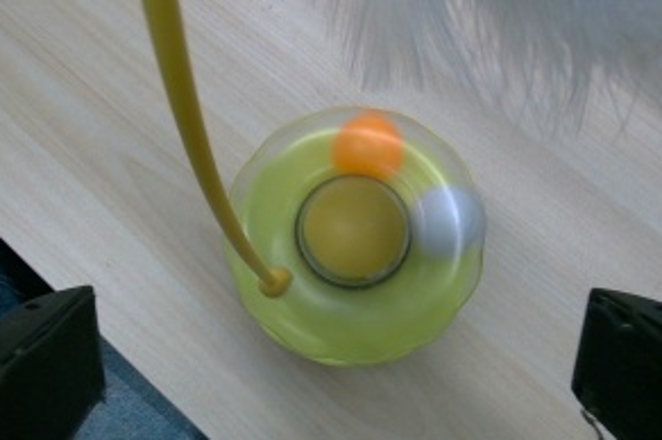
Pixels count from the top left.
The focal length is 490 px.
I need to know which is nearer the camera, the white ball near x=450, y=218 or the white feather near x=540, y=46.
the white ball
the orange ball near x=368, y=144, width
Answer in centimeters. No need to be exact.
2 centimeters
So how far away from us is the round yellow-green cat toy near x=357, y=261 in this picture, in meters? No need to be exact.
0.16 meters
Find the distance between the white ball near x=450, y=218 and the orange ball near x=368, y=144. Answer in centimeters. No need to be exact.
4 centimeters
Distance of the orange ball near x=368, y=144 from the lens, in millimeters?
161 millimeters
